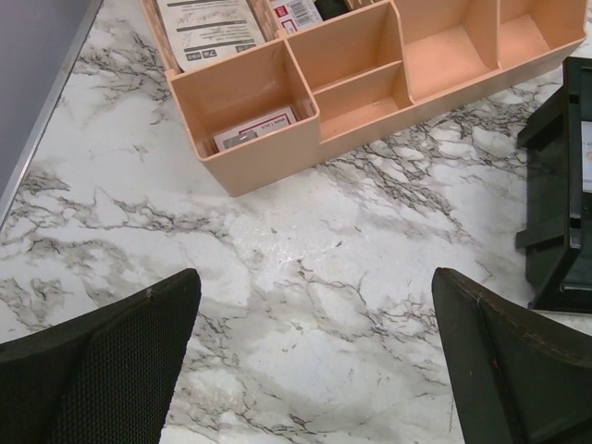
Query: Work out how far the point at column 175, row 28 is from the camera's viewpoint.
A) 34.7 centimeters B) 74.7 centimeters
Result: A
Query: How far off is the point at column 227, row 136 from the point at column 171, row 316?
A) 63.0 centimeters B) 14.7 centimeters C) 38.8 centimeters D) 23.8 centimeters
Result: D
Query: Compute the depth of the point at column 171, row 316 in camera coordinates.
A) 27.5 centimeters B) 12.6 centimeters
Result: B
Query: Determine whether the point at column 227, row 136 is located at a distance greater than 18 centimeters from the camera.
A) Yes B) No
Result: A
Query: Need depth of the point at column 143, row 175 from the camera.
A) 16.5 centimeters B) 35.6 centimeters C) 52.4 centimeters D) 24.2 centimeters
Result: B
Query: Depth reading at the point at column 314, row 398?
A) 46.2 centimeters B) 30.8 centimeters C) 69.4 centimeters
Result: B
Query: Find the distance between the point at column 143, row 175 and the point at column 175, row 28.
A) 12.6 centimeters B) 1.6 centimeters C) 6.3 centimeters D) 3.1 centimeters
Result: A
